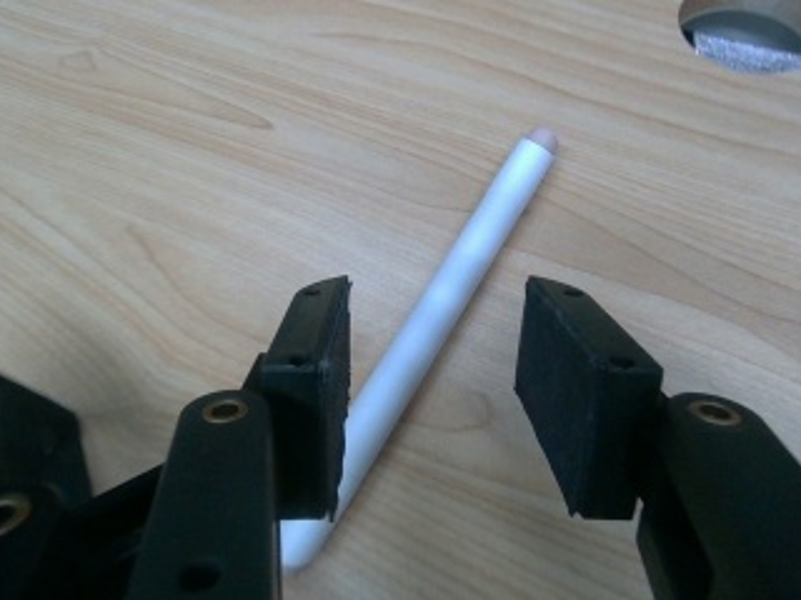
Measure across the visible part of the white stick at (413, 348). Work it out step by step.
Real span ≈ 1.1 cm
Opposite edges: (397, 338), (431, 359)
Span in the image = √((431 - 397)² + (359 - 338)²) = 40 px
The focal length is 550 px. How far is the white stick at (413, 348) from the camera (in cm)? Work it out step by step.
Depth = focal length × real span / span in the image = 550 × 1.1 / 40 = 15.1 cm
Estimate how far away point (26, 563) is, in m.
0.05
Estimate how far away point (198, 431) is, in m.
0.07
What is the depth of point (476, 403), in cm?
14.9
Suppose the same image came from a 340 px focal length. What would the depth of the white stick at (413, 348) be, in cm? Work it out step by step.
Depth = focal length × real span / span in the image = 340 × 1.1 / 40 = 9.4 cm
